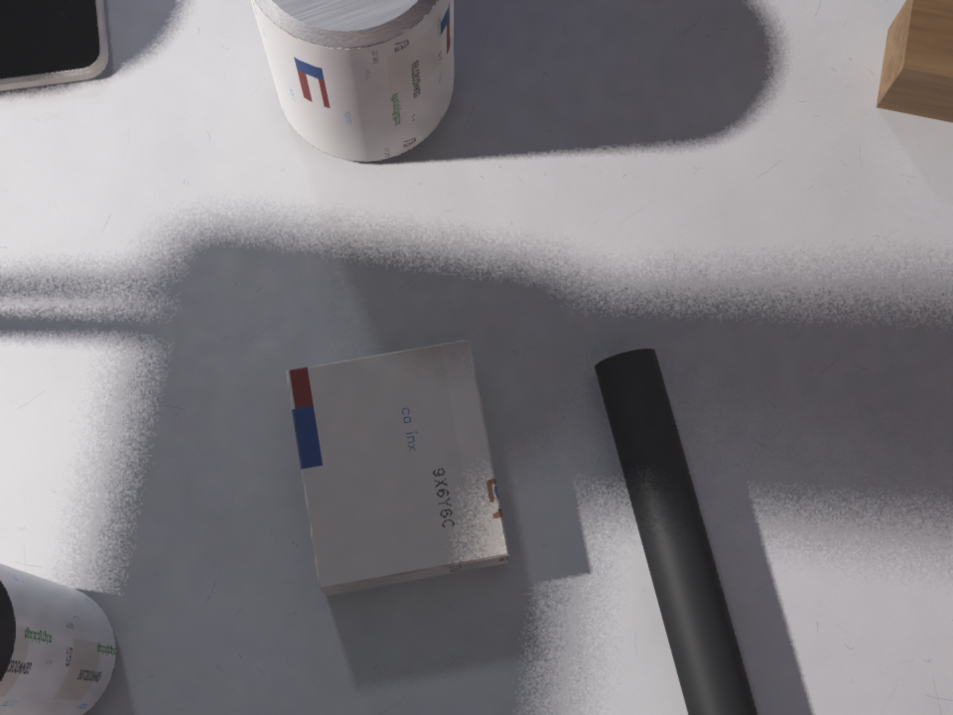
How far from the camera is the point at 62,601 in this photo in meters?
0.475

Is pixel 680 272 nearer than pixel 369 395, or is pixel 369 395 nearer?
pixel 369 395

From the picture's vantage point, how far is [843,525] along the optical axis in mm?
551

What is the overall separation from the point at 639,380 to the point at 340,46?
0.168 meters

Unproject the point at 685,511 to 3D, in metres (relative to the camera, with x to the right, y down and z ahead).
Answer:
(0.078, 0.058, 0.526)

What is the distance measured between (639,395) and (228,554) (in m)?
0.170

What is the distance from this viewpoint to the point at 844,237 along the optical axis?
580 millimetres

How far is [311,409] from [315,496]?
33 mm

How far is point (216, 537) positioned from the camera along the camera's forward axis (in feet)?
1.792

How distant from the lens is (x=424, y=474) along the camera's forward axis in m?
0.525

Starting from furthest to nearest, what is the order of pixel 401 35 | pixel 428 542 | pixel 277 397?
1. pixel 277 397
2. pixel 428 542
3. pixel 401 35

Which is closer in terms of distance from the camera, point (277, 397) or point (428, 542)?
point (428, 542)

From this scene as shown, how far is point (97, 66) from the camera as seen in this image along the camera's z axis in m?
0.587

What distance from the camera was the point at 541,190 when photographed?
1.915 feet

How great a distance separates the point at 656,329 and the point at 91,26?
26.7 cm

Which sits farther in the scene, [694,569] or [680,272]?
[680,272]

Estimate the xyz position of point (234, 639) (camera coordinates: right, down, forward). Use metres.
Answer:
(-0.092, 0.107, 0.537)

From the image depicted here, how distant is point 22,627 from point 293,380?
0.495 feet

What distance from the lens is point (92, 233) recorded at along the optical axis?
57.6 cm

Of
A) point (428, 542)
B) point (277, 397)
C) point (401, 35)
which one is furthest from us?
point (277, 397)

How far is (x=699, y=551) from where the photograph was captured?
1.717 feet

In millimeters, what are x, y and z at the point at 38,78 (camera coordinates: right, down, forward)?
(-182, -116, 586)

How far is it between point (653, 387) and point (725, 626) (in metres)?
0.093
